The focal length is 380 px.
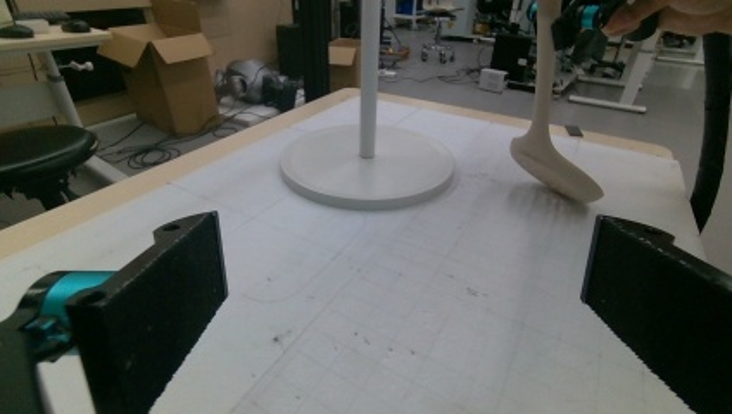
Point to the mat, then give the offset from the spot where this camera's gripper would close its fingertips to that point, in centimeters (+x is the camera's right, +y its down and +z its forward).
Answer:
[389, 302], offset (0.8, 6.4, 16.2)

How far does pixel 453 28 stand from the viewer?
14.228 ft

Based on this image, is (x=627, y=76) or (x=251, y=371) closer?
(x=251, y=371)

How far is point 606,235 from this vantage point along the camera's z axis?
7.9 centimetres

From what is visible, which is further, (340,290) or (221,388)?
(340,290)

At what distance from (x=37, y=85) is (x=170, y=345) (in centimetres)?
201.9

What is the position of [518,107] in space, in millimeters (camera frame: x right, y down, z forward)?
(1154, -735, 2783)

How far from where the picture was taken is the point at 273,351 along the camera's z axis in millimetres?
234

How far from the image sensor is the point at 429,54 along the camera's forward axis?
4070mm

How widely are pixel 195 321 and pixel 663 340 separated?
0.297 feet

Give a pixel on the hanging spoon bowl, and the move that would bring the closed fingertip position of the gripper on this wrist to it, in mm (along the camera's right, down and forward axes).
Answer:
(556, 169), offset (192, -45, 280)

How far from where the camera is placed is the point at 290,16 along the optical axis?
324.5 centimetres

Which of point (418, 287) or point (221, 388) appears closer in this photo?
point (221, 388)

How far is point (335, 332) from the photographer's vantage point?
0.250 meters

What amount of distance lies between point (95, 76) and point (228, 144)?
2231 millimetres

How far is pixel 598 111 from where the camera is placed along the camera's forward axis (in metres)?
2.778

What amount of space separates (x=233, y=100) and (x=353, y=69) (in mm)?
865

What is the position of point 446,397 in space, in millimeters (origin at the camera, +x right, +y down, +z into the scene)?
(46, 109, 211)

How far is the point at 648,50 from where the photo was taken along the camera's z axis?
2637 millimetres
